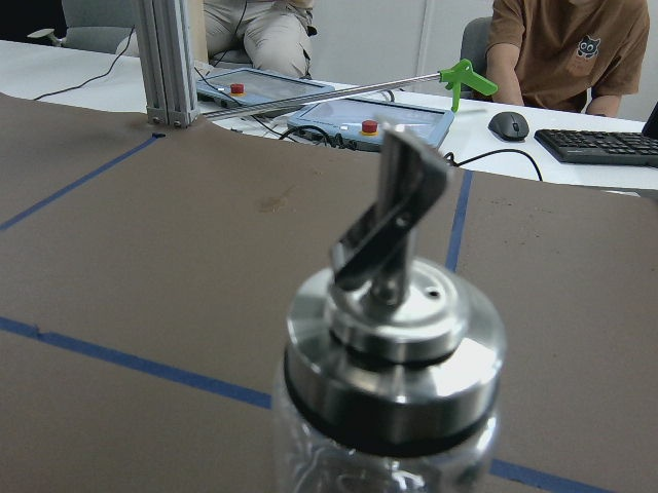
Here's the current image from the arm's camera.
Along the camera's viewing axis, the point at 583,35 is 138 centimetres out.
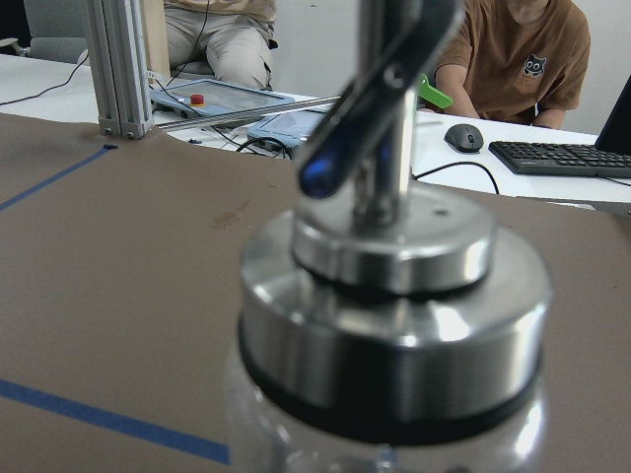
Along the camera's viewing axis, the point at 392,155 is 15 centimetres out.
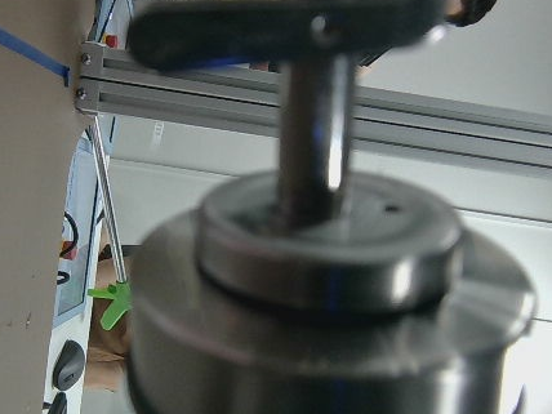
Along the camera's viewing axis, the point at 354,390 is 13 centimetres out.
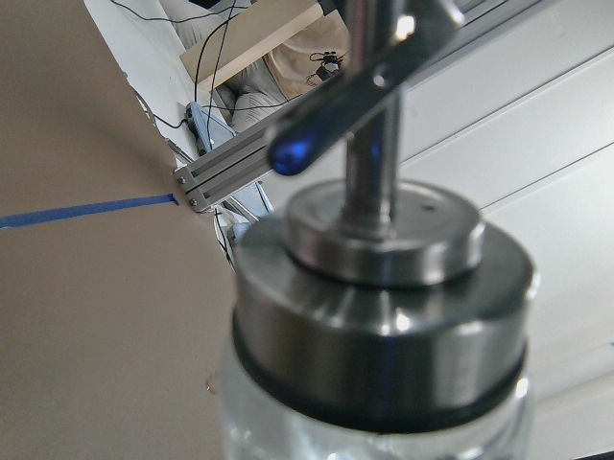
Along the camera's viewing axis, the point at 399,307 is 16 centimetres out.
